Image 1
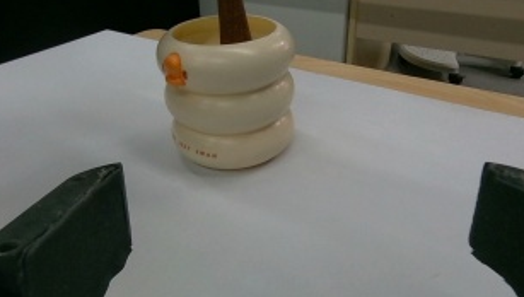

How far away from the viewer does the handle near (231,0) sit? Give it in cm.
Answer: 25.6
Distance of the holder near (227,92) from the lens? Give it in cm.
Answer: 25.4
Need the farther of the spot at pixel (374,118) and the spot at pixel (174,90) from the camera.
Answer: spot at pixel (374,118)
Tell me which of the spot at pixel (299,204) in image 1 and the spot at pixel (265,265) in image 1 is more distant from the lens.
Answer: spot at pixel (299,204) in image 1
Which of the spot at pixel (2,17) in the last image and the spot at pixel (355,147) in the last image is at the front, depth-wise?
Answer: spot at pixel (355,147) in the last image
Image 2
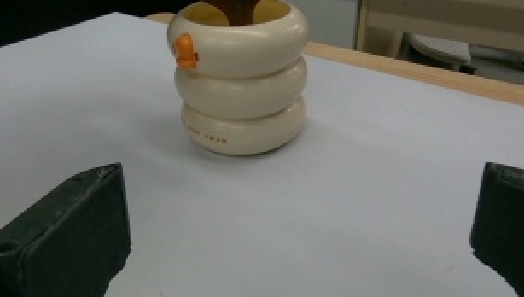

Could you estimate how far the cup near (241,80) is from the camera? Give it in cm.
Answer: 25.1
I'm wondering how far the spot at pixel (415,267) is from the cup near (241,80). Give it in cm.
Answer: 15.6
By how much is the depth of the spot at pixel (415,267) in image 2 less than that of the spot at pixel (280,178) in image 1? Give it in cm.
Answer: 8.2
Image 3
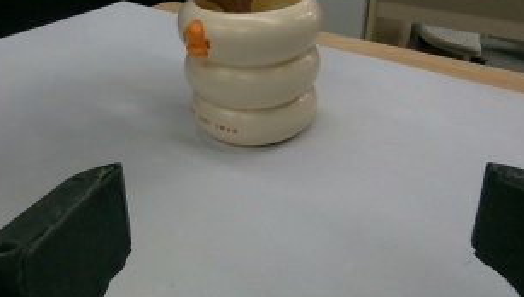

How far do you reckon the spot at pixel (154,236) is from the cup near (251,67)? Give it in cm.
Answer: 12.2
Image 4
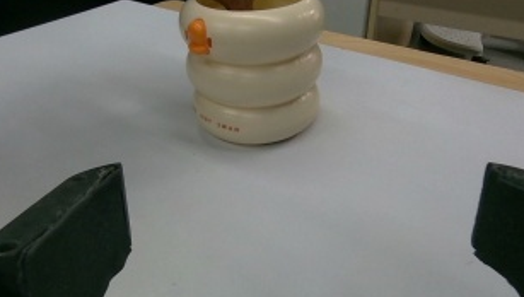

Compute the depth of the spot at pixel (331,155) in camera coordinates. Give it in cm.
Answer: 27.2
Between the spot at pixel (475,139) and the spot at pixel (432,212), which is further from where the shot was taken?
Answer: spot at pixel (475,139)
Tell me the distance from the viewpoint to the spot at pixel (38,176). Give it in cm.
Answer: 26.3
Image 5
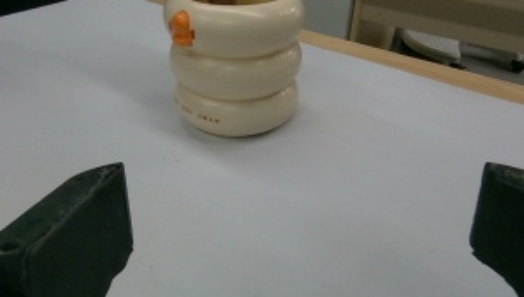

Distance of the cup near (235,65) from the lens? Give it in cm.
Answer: 25.3
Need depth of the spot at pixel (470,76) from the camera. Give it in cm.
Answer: 43.0
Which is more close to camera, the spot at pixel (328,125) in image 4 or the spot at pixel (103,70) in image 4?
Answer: spot at pixel (328,125) in image 4
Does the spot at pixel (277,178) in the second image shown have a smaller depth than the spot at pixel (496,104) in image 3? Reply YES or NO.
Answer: YES
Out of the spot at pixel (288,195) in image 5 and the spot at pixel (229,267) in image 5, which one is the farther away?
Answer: spot at pixel (288,195) in image 5
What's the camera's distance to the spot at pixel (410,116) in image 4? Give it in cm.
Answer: 31.2
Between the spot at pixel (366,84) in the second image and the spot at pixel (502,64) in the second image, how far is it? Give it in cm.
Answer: 186.8
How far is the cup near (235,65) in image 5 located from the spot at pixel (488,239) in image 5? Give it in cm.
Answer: 19.7
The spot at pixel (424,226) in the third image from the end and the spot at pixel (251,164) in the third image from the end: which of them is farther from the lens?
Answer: spot at pixel (251,164) in the third image from the end
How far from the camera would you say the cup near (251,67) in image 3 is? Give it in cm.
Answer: 24.5
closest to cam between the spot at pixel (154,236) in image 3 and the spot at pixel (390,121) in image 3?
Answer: spot at pixel (154,236) in image 3
